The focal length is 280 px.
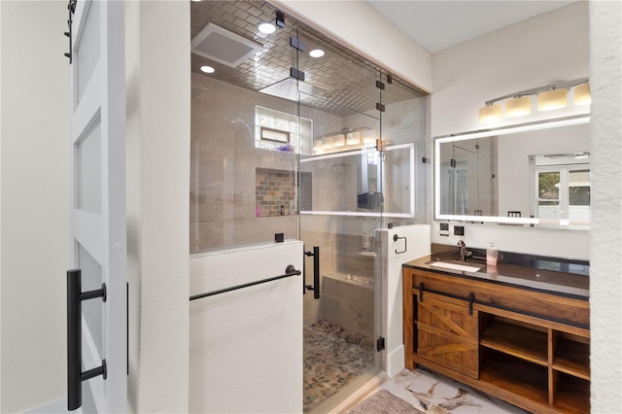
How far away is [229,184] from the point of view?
1.43m

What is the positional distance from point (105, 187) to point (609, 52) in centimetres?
89

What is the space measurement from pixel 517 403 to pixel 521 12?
9.33 ft

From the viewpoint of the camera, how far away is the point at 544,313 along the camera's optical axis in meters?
1.75

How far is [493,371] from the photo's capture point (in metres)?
2.08

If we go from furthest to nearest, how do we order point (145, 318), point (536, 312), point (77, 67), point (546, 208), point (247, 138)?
point (546, 208), point (536, 312), point (247, 138), point (77, 67), point (145, 318)

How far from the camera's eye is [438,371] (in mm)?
2207

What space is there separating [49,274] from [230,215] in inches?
54.4

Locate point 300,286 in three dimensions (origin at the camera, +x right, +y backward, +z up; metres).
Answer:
(-0.06, -1.59, -0.45)

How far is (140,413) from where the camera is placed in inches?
31.9

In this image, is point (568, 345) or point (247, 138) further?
point (568, 345)

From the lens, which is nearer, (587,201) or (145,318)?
(145,318)

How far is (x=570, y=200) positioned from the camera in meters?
2.08

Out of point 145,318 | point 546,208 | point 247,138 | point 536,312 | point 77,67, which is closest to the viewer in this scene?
point 145,318

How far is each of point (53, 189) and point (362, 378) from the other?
253cm

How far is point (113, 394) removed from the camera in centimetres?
66

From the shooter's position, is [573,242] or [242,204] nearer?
[242,204]

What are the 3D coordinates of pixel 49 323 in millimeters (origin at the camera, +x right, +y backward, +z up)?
(-1673, -1799, -742)

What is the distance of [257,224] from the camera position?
59.2 inches

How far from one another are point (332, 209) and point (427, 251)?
1171 mm

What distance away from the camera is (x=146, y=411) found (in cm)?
82

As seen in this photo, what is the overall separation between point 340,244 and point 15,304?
7.01 feet

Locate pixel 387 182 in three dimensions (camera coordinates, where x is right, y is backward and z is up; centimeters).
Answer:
(67, -246, 22)
